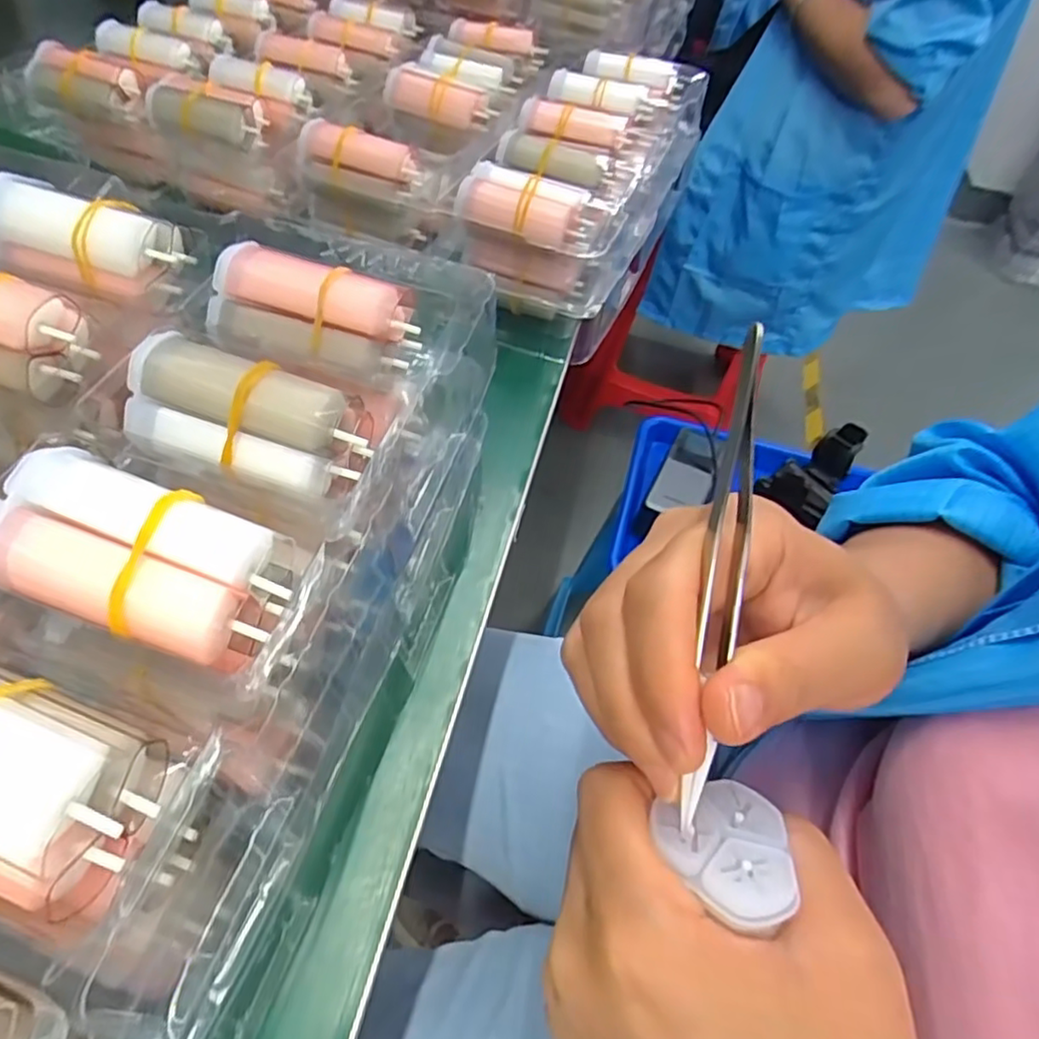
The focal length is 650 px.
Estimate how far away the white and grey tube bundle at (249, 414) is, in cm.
19.2
